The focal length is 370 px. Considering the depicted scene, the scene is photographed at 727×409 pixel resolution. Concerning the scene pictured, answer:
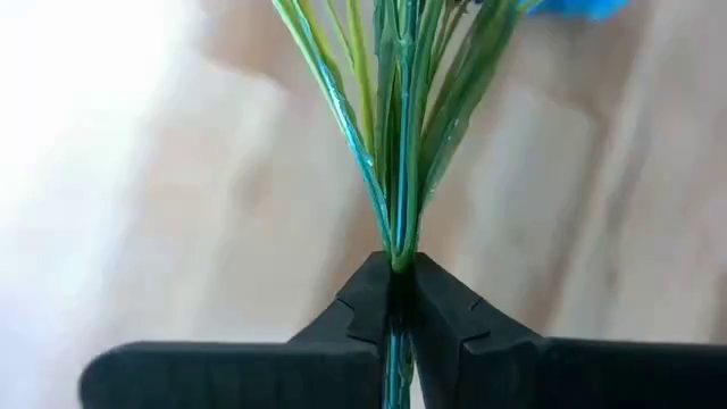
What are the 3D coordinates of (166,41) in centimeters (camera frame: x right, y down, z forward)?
(-8.3, -7.0, 15.2)

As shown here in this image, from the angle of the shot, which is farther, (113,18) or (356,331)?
(113,18)

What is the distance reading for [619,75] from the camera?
14.4 cm

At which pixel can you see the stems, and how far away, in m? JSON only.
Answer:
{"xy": [391, 148], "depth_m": 0.109}

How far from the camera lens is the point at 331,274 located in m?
0.141

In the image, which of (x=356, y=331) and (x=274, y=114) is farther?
(x=274, y=114)

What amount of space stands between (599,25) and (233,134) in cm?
15.4

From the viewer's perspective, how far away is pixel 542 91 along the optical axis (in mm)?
145

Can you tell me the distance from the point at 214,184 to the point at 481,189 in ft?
0.344

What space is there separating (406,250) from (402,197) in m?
0.015

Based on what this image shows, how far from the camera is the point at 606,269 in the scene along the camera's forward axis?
0.138 m

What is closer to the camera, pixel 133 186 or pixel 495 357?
pixel 495 357

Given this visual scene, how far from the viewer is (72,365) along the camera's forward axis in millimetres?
142

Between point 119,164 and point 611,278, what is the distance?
7.79 inches

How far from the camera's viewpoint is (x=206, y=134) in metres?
0.148

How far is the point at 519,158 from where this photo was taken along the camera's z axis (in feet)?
0.468

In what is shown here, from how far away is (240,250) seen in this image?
0.471 ft

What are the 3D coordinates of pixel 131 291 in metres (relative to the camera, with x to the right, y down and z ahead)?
(-0.092, 0.033, 0.144)
